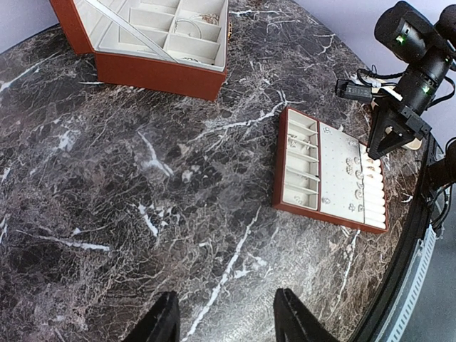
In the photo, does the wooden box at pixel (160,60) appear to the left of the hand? Yep
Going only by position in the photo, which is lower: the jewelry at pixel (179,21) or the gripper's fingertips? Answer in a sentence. In the photo, the gripper's fingertips appear lower than the jewelry at pixel (179,21).
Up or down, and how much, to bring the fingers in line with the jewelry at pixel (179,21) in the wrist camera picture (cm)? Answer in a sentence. The vertical component of the jewelry at pixel (179,21)'s offset from the gripper axis, in the wrist image, is 17.4 cm up.
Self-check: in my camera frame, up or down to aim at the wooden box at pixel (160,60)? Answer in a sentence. Per the wrist feed, pointing the jaws at the wooden box at pixel (160,60) needs a move up.
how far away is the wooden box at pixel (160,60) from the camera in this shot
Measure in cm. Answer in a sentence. The camera is separated from the wooden box at pixel (160,60) by 27.3 cm.
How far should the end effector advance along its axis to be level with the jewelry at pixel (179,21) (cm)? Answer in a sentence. Along the gripper's pointing direction, the jewelry at pixel (179,21) lies ahead of the fingertips by 35.7 cm.
